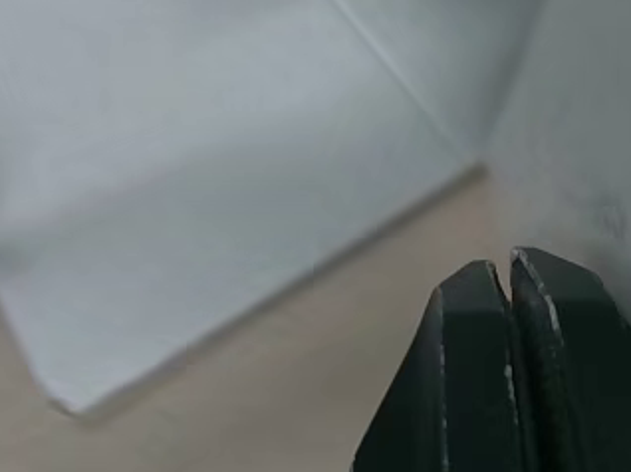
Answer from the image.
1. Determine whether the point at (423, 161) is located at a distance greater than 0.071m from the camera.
Yes.
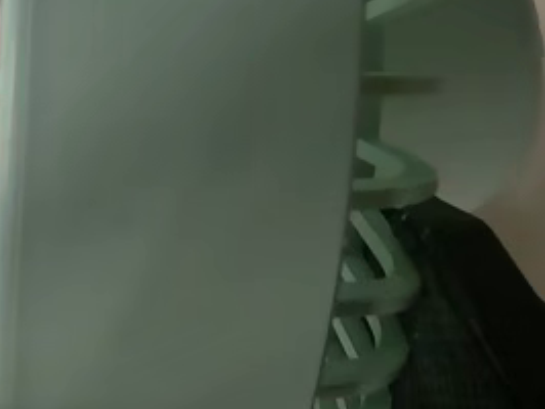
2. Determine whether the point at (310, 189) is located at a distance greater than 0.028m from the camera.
Yes.
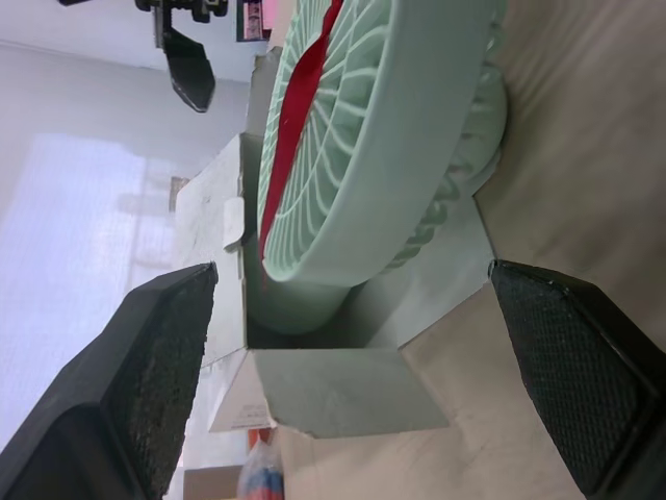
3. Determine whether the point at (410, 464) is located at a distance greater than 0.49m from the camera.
No.
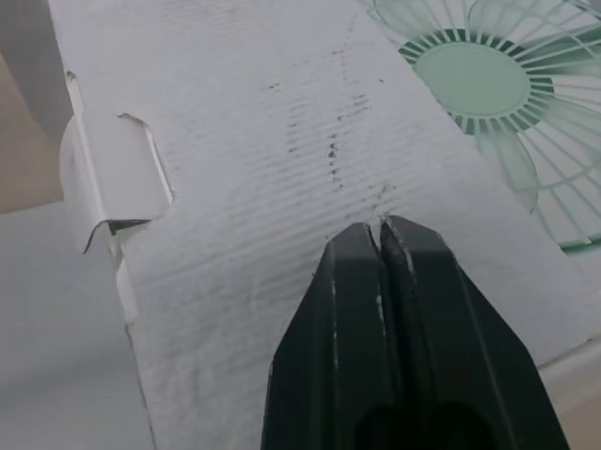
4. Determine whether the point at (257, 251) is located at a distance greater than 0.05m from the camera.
Yes.
